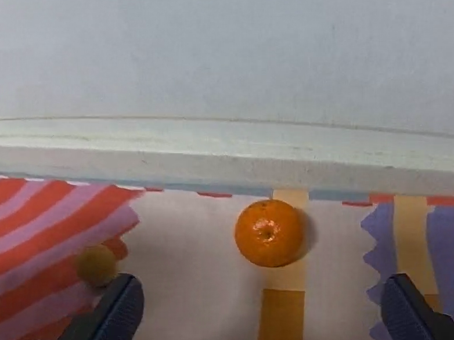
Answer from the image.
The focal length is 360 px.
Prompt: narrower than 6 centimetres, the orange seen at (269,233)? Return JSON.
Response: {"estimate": true}

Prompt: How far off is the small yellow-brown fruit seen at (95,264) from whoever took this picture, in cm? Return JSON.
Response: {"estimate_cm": 20.2}

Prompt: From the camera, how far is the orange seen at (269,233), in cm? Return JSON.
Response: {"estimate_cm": 20.7}

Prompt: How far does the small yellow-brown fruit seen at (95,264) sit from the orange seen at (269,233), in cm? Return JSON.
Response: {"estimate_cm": 11.1}

